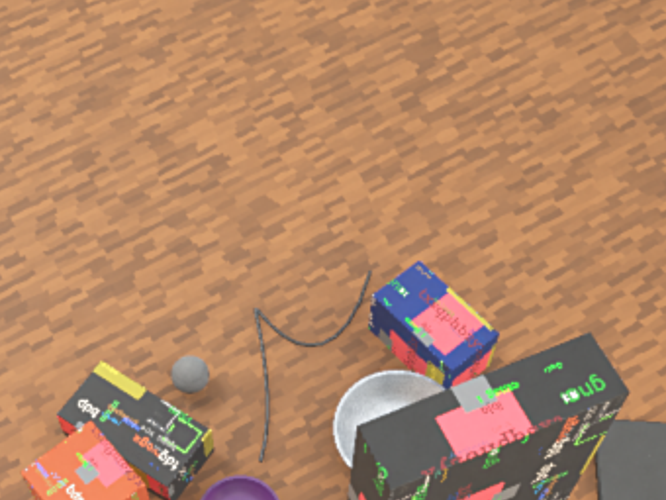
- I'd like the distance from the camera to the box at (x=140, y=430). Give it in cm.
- Approximately 109.4 cm
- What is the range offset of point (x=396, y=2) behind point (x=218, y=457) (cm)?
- Approximately 36.1 cm
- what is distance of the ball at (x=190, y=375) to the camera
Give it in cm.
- Approximately 114.5 cm
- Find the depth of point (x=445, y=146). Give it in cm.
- Approximately 136.8 cm
